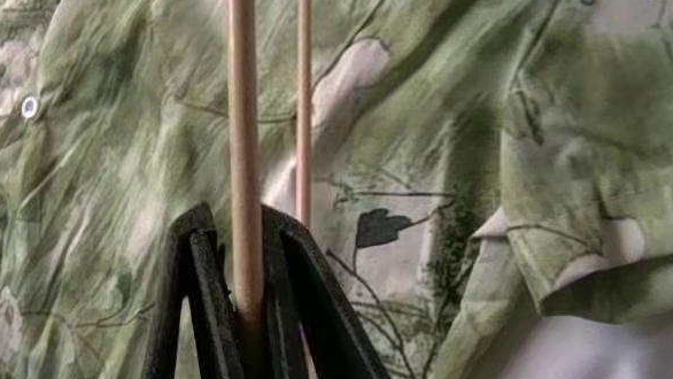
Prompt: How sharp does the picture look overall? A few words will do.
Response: Somewhat soft and slightly blurry

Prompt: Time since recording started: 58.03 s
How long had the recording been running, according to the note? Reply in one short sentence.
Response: The recording had been running for 58.03 s.

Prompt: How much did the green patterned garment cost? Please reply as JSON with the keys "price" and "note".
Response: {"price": null, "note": "The photo can't show what the garment cost."}

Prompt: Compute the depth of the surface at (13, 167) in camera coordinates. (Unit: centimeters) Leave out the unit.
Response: 37.8

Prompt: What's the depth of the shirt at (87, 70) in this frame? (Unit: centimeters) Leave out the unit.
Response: 36.9

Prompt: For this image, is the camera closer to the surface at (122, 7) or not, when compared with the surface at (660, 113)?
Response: no

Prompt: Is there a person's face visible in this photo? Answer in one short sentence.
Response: No, there is no face visible in the photo.

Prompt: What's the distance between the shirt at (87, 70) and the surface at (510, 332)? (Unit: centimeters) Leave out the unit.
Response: 23.7

